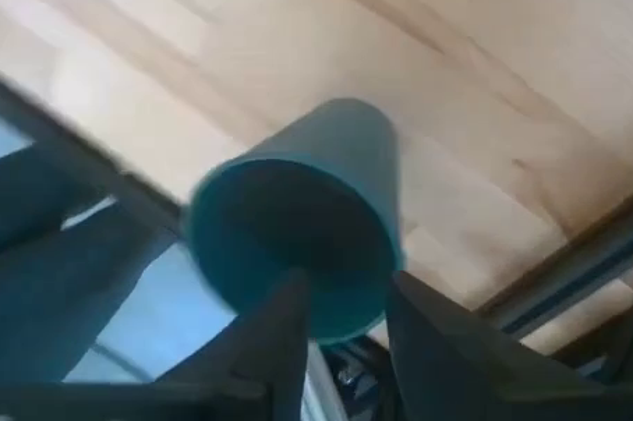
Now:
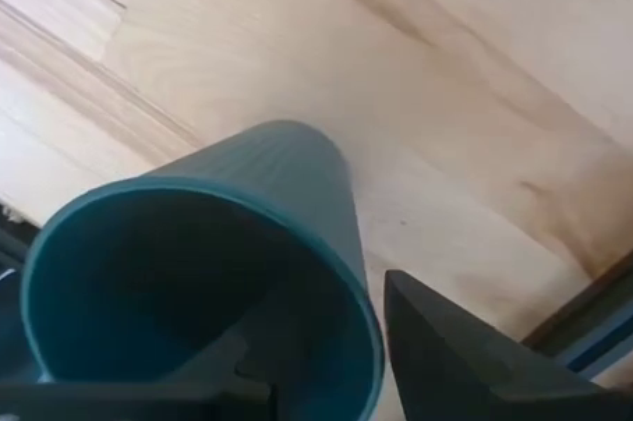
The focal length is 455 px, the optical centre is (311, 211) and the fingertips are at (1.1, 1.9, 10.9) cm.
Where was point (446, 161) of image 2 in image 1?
[455, 141]
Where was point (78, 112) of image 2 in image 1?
[176, 93]
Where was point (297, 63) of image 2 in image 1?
[342, 63]
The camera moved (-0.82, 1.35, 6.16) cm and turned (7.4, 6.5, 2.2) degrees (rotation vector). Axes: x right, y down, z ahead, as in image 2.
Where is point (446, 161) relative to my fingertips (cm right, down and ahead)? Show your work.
In image 1: (455, 141)
Lens distortion: small
With the camera's turn undone = (455, 141) rotated by (-7.4, -6.5, -2.2) degrees = (397, 197)
Shift in x = 397 - 446 = -49 px
Pixels from centre = 397 - 311 = 86 px
Depth = (focal length * move right - pixels from centre * move ahead) / shift = (455 * (-0.82) - 86 * 6.16) / (-49) = (-373.1 - 529.76) / (-49) = -902.86 / (-49) = 18.4 cm
Right of the camera = (x - centre x) * depth / focal length = (446 - 311) * 18.4 / 455 = 5.5 cm
Down from the camera = (y - centre y) * depth / focal length = (161 - 211) * 18.4 / 455 = -2.0 cm
From the fingertips = (right, down, depth) - fingertips = (5.5, -2.0, 18.4) - (1.1, 1.9, 10.9) = (4.4, -3.9, 7.5) cm
Would the fingertips close on that exact spot? no
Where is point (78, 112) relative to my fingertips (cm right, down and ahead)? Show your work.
In image 1: (176, 93)
Lens distortion: small
With the camera's turn undone = (176, 93) rotated by (-7.4, -6.5, -2.2) degrees = (118, 157)
Shift in y = 157 - 112 = 45 px
Pixels from centre = 157 - 211 = -54 px
Depth = (focal length * move down - pixels from centre * move ahead) / shift = (455 * 1.35 - (-54) * 6.16) / 45 = (614.25 - (-332.64)) / 45 = 946.89 / 45 = 21.0 cm
Right of the camera = (x - centre x) * depth / focal length = (78 - 311) * 21.0 / 455 = -10.8 cm
Down from the camera = (y - centre y) * depth / focal length = (112 - 211) * 21.0 / 455 = -4.6 cm
From the fingertips = (right, down, depth) - fingertips = (-10.8, -4.6, 21.0) - (1.1, 1.9, 10.9) = (-11.9, -6.5, 10.1) cm
Would the fingertips close on that exact spot? no
